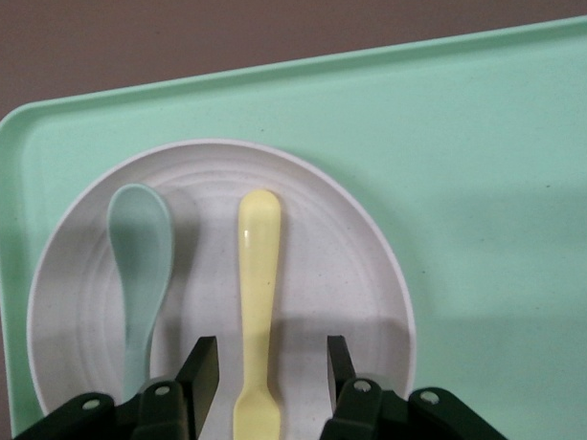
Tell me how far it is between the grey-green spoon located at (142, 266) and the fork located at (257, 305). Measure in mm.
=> 66 mm
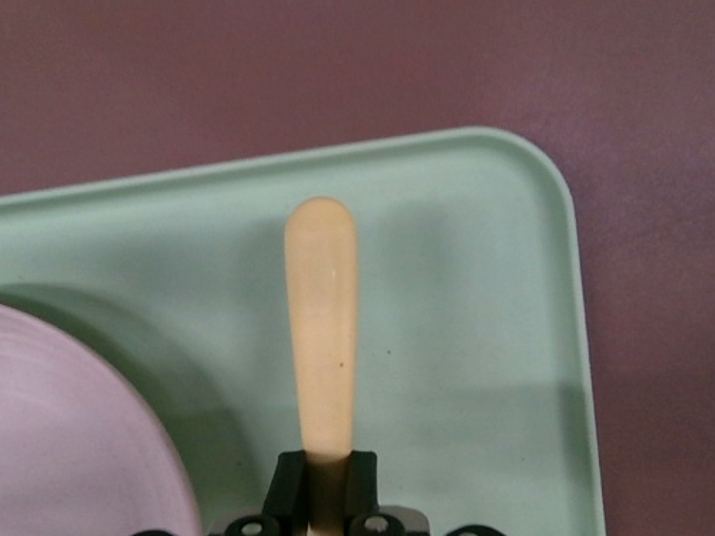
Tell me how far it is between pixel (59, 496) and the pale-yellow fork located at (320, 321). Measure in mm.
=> 160 mm
